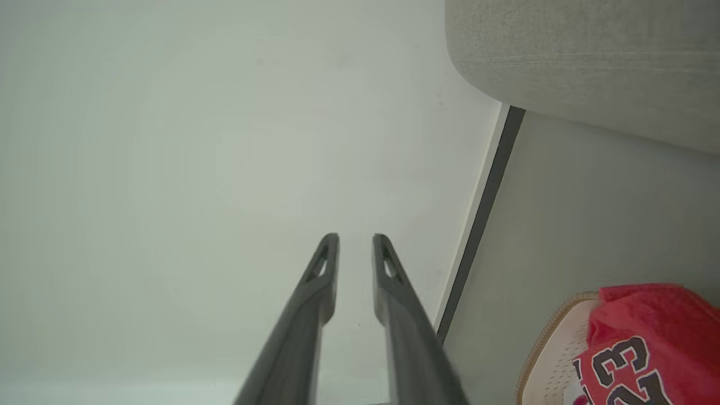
distance camera to point 199,374: 949 mm
range point 229,180 to point 315,168: 196 mm
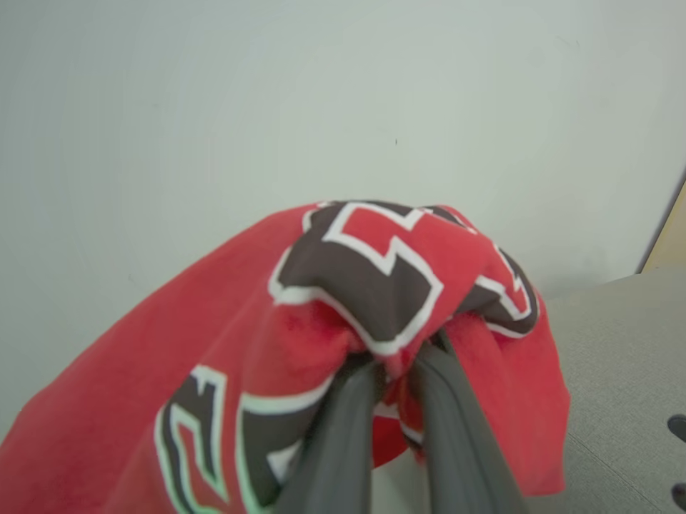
distance camera to point 618,332: 536 mm
range point 46,250 to point 26,185: 81 mm
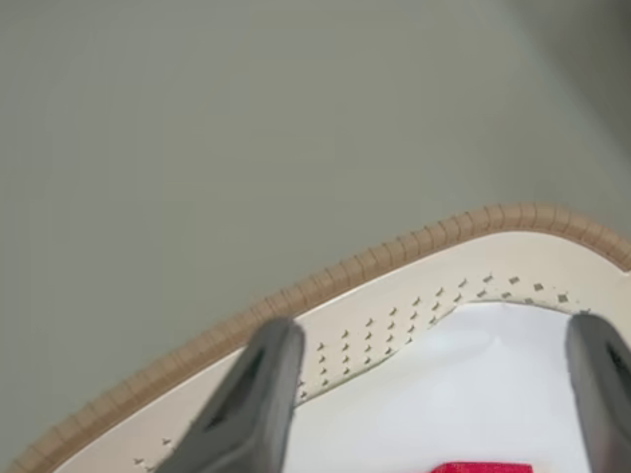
distance camera to point 628,315: 279 mm
range point 630,469 to point 156,409: 214 mm
